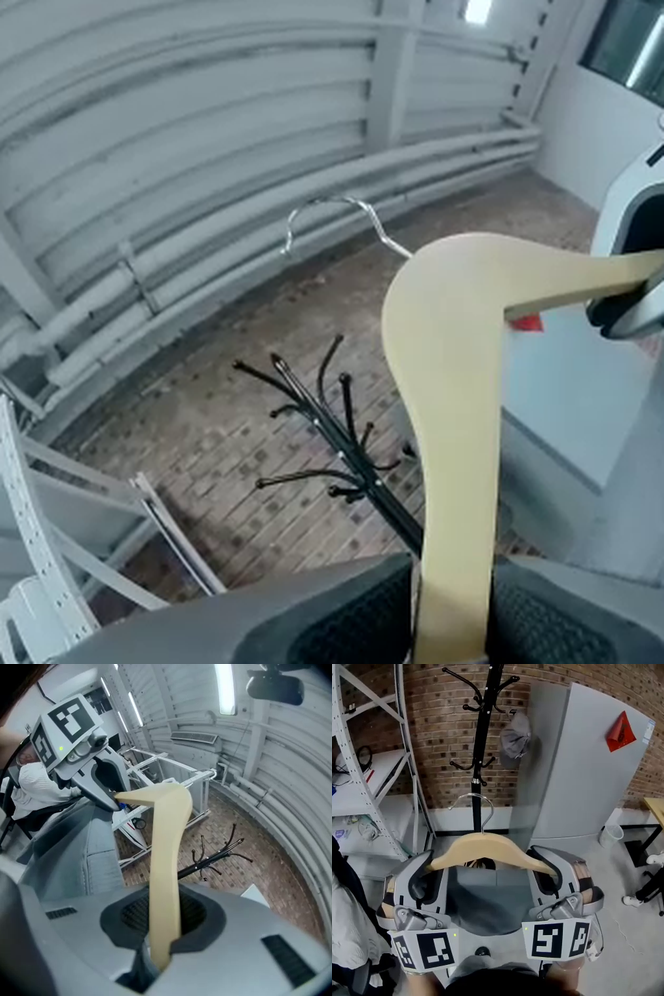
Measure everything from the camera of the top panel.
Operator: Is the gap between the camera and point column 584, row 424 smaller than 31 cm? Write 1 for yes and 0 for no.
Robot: 0
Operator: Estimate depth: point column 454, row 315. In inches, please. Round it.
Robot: approx. 4 in
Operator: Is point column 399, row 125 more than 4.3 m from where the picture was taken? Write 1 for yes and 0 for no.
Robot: 0
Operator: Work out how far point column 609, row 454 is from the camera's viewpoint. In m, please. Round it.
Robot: approx. 0.46 m
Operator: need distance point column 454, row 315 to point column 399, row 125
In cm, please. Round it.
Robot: approx. 220 cm
